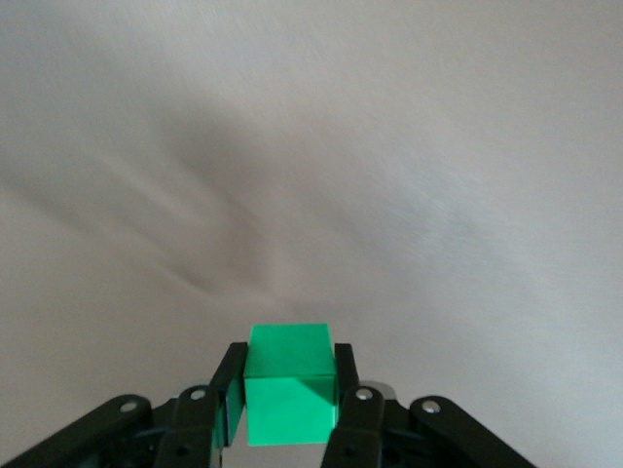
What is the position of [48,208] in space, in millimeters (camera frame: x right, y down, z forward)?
(-129, -14, 181)

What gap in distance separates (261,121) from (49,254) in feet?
0.421

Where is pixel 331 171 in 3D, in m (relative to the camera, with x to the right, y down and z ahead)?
(0.009, -0.033, 0.187)

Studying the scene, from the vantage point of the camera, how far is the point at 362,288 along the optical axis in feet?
0.718

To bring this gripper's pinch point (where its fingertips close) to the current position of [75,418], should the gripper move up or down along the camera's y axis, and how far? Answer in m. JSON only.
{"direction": "down", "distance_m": 0.053}

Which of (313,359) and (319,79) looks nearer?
(313,359)

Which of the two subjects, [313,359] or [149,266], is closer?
[313,359]

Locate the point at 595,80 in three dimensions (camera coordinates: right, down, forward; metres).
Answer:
(0.136, -0.076, 0.181)

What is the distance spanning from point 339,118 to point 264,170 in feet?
0.142

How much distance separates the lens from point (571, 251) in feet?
0.730

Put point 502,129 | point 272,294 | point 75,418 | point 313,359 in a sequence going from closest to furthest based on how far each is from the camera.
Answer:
1. point 313,359
2. point 502,129
3. point 272,294
4. point 75,418

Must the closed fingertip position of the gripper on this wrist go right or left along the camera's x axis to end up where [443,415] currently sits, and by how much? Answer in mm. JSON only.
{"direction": "right", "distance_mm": 46}

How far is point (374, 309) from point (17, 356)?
0.208 metres

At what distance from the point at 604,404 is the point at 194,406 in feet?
1.050

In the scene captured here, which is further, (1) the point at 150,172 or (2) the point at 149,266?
(2) the point at 149,266

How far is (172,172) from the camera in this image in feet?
0.590

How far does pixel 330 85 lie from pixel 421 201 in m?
0.076

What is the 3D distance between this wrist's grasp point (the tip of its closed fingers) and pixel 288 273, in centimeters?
6.2

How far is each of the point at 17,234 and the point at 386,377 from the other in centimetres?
22.7

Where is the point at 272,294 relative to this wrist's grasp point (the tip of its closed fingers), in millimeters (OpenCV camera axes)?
(-14, -30, 50)

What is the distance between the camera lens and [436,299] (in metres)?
0.228

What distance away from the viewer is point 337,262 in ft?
0.688

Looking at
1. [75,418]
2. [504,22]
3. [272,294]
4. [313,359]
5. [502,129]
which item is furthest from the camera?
[75,418]

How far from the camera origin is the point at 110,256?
19.5 cm

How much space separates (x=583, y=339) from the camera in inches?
10.02

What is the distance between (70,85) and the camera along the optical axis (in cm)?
16.0

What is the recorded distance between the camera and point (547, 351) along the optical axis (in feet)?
0.839
